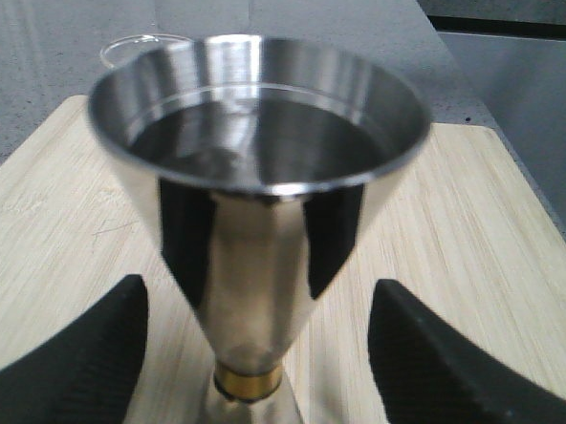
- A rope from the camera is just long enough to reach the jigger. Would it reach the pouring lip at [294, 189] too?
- yes
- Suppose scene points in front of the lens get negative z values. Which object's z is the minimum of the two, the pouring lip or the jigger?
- the jigger
